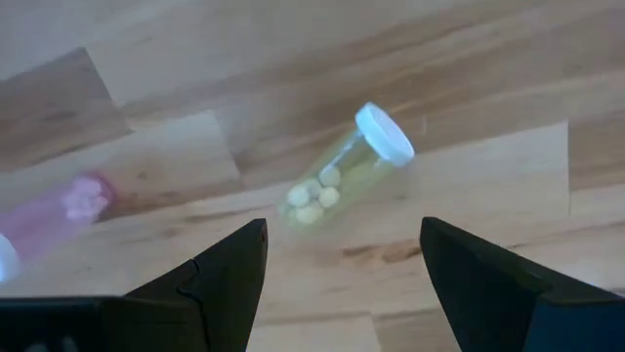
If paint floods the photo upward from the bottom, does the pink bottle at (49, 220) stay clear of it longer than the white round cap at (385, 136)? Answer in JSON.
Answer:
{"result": "no"}
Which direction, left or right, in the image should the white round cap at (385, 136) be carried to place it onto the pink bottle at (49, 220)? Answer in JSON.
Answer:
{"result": "left"}
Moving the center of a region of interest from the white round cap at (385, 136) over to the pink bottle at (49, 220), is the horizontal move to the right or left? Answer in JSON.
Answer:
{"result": "left"}
